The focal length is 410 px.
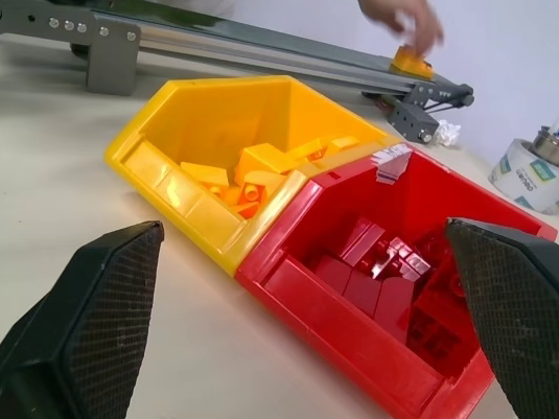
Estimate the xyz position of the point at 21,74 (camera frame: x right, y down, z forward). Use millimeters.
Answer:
(-229, -120, 360)

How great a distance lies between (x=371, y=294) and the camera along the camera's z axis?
233 mm

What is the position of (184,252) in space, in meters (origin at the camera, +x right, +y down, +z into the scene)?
(-0.055, 0.025, 0.241)

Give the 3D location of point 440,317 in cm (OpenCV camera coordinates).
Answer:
(9.0, 6.0, 23.5)

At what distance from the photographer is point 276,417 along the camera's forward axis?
17.9 centimetres

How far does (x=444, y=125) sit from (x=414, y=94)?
6.9 centimetres

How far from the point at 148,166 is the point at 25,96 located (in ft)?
0.568

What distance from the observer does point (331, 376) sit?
8.11 inches

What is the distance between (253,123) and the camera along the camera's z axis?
34.0cm

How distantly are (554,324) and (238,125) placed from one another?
28.1 cm

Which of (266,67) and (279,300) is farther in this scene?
(266,67)

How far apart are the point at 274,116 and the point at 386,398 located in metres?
0.244

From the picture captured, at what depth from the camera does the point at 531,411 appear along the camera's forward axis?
73 millimetres

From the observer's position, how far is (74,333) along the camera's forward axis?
0.059 meters

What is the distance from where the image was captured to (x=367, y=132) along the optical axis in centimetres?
32.5

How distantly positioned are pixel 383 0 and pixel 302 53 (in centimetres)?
13.7

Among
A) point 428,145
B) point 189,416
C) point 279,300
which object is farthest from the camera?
point 428,145

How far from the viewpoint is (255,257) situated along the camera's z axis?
8.30 inches

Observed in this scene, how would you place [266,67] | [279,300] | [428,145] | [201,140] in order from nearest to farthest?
1. [279,300]
2. [201,140]
3. [266,67]
4. [428,145]

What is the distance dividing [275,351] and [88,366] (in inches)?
6.08

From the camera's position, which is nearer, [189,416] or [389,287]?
[189,416]

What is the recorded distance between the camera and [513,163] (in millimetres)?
551

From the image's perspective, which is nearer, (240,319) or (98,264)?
(98,264)
